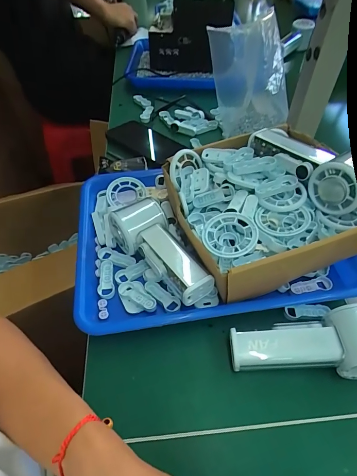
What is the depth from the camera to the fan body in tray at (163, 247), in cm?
35.5
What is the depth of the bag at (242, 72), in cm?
48.5
